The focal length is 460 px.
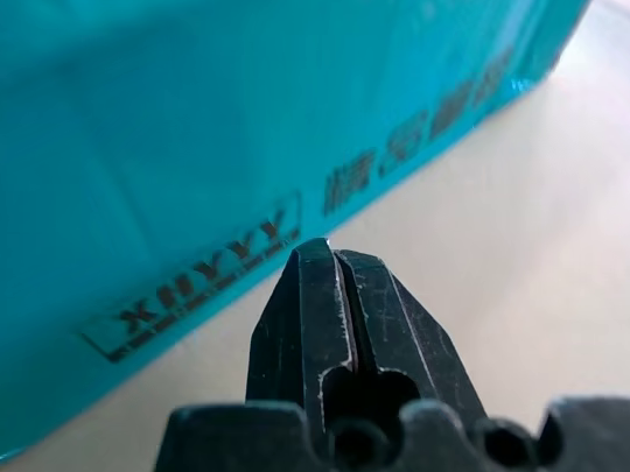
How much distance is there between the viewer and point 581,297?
0.180m

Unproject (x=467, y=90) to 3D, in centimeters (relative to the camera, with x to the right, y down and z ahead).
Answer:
(6.2, -6.0, 19.0)

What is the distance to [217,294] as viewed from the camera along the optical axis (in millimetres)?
151

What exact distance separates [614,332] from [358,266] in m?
0.138

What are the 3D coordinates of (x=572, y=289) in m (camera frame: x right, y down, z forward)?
(0.100, 0.021, 0.182)

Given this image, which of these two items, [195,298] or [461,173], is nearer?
[195,298]

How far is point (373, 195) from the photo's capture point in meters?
0.191

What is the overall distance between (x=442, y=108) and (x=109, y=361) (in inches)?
5.93

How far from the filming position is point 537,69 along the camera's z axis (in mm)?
230

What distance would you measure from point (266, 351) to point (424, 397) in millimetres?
23

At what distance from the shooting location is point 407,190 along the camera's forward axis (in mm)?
208

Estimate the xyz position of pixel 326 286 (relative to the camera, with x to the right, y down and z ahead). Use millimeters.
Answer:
(2, 8, 75)

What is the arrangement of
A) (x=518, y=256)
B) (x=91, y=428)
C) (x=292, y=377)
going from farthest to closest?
(x=518, y=256)
(x=91, y=428)
(x=292, y=377)

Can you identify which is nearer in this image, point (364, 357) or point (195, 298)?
point (364, 357)

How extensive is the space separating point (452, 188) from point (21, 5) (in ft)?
0.593

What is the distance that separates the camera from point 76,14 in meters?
0.068

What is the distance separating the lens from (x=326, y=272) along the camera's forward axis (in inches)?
3.11

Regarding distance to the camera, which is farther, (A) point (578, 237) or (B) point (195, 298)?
(A) point (578, 237)

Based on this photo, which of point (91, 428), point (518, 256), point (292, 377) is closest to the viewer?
point (292, 377)

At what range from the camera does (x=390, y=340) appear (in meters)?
0.067

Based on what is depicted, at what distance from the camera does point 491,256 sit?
18.9 cm

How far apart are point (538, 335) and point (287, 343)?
13.5 centimetres

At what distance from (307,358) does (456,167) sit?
178 mm
